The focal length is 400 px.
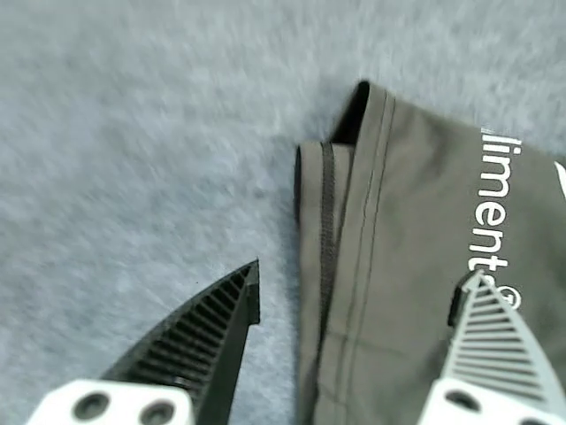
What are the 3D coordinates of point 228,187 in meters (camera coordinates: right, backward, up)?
(-0.028, -0.234, 0.013)

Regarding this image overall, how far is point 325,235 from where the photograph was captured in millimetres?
214

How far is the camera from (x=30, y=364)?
0.736 feet

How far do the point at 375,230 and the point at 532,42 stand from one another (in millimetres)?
154

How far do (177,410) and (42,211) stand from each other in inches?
8.17

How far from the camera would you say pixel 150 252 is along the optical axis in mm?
230

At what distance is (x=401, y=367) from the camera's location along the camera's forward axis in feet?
0.660

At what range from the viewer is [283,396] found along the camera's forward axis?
0.214 meters

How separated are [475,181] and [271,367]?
147mm

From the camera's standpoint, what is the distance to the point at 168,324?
0.319 ft

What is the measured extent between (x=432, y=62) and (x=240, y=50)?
0.117 m

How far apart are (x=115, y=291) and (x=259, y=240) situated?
0.086m

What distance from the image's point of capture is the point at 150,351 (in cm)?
8.8

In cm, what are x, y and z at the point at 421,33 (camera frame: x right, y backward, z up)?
(8.9, -24.7, 10.7)

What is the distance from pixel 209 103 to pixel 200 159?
0.036 metres

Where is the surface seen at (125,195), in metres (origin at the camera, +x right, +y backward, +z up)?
(-0.088, -0.236, 0.008)

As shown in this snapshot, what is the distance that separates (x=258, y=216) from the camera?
9.10 inches

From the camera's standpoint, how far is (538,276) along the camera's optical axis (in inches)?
8.22
